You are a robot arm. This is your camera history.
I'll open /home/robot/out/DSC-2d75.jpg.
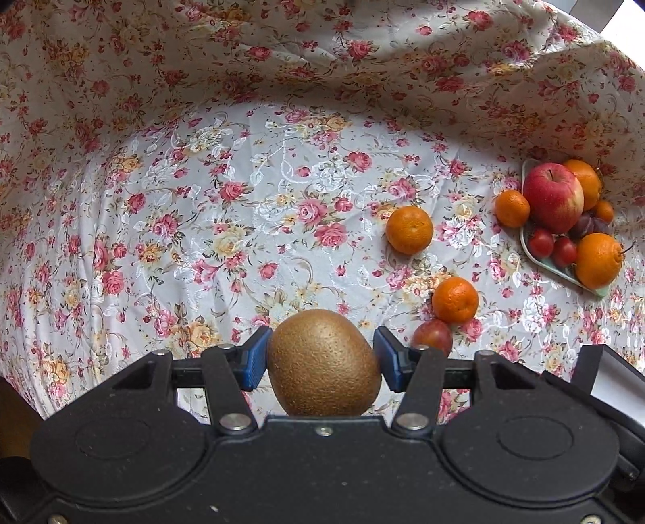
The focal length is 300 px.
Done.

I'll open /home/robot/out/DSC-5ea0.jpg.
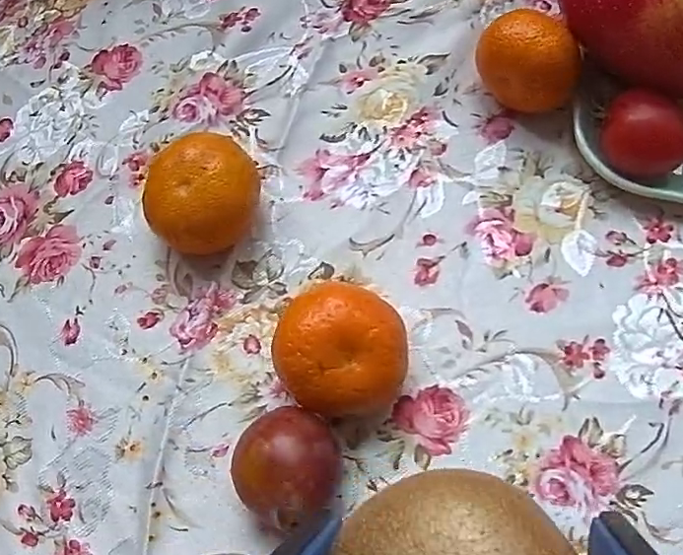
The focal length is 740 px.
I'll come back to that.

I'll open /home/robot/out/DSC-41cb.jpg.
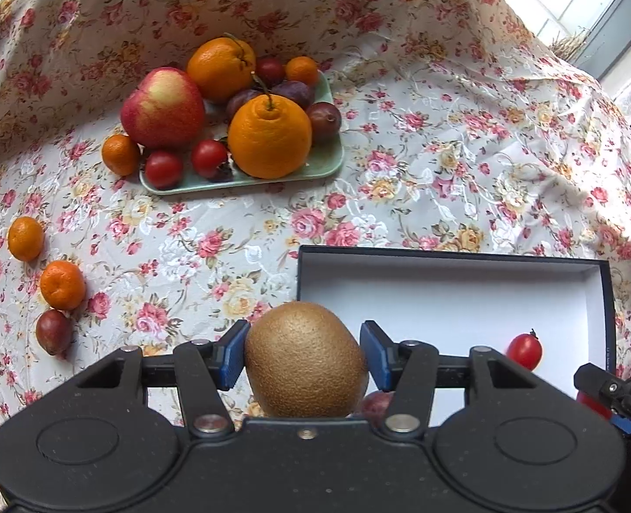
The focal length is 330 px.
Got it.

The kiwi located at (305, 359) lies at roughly 112 millimeters from the camera.
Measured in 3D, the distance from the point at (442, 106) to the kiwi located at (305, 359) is 341 millimeters.
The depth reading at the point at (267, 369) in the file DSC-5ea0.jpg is 258 millimeters.
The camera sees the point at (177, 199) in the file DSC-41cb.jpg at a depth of 267 millimeters.
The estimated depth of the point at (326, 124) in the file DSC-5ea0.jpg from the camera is 286 millimeters.
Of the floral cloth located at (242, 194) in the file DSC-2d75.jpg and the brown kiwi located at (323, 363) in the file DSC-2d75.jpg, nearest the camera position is the brown kiwi.
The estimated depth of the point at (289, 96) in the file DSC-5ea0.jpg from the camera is 293 millimeters.
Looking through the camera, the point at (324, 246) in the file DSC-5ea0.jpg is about 270 millimeters away.
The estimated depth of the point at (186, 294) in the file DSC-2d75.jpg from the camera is 252 millimeters.
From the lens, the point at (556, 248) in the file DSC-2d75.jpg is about 274 millimeters away.
